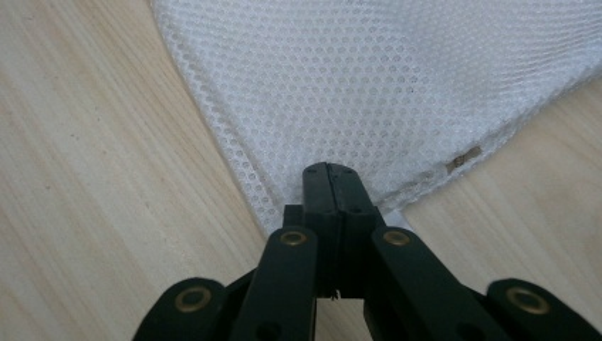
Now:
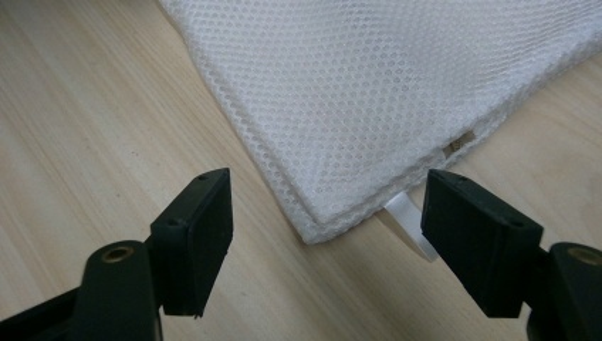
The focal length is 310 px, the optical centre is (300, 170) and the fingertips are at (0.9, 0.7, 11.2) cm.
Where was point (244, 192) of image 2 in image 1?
[210, 195]
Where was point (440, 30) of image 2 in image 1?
[452, 27]
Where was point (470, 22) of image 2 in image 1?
[484, 21]
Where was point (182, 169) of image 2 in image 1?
[134, 162]
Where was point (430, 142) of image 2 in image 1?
[433, 156]
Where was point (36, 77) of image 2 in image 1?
out of view
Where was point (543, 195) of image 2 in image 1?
[546, 222]
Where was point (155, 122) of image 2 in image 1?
[105, 101]
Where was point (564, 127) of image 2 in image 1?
[572, 149]
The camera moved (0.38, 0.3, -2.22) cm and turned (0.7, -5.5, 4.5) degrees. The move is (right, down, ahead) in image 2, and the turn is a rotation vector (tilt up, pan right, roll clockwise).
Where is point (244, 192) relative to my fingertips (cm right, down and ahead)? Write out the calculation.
Same point in image 1: (210, 195)
Lens distortion: small
Without the rotation = (210, 195) rotated by (-0.7, 5.5, -4.5) degrees = (244, 204)
Shift in y = 204 − 192 = 12 px
Pixels from centre = 204 − 170 = 34 px
Depth = (focal length × move down − pixels from centre × move ahead) ÷ shift = (310 × 0.3 − 34 × (-2.22)) ÷ 12 = (93 − (-75.48)) ÷ 12 = 168.48 ÷ 12 = 14.0 cm
Right of the camera = (x − centre x) × depth ÷ focal length = (244 − 300) × 14.0 ÷ 310 = -2.5 cm
Down from the camera = (y − centre y) × depth ÷ focal length = (192 − 170) × 14.0 ÷ 310 = 1.0 cm
Offset = (right, down, depth) − fingertips = (-2.5, 1.0, 14.0) − (0.9, 0.7, 11.2) = (-3.4, 0.3, 2.8) cm
Would the fingertips close on that exact spot? no
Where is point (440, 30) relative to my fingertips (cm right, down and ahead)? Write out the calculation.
Same point in image 1: (452, 27)
Lens distortion: small
Without the rotation = (452, 27) rotated by (-0.7, 5.5, -4.5) degrees = (477, 11)
Shift in x = 477 − 440 = 37 px
Pixels from centre = 477 − 300 = 177 px
Depth = (focal length × move right − pixels from centre × move ahead) ÷ shift = (310 × 0.38 − 177 × (-2.22)) ÷ 37 = (117.8 − (-392.94)) ÷ 37 = 510.74 ÷ 37 = 13.8 cm
Right of the camera = (x − centre x) × depth ÷ focal length = (440 − 300) × 13.8 ÷ 310 = 6.2 cm
Down from the camera = (y − centre y) × depth ÷ focal length = (30 − 170) × 13.8 ÷ 310 = -6.2 cm
Offset = (right, down, depth) − fingertips = (6.2, -6.2, 13.8) − (0.9, 0.7, 11.2) = (5.3, -6.9, 2.6) cm
Would the fingertips close on that exact spot? no
